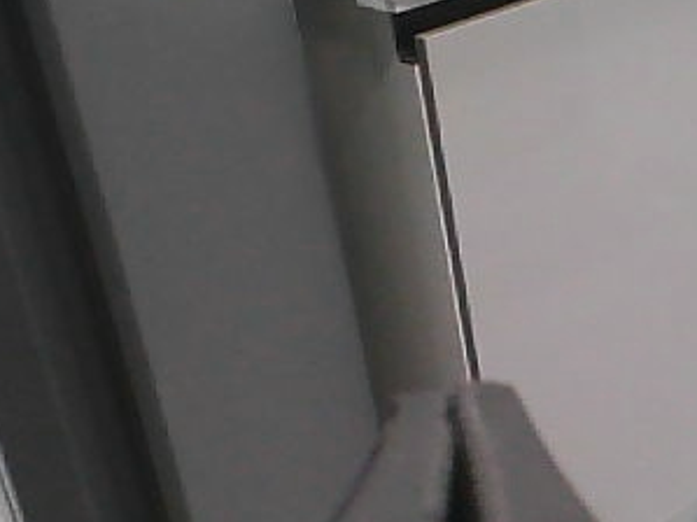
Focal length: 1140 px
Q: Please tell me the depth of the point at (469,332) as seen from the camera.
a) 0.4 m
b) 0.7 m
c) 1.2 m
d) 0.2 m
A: c) 1.2 m
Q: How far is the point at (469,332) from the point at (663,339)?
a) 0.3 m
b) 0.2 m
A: a) 0.3 m
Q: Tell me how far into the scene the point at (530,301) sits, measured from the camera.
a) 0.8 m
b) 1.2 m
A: b) 1.2 m
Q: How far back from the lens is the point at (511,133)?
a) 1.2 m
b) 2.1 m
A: a) 1.2 m
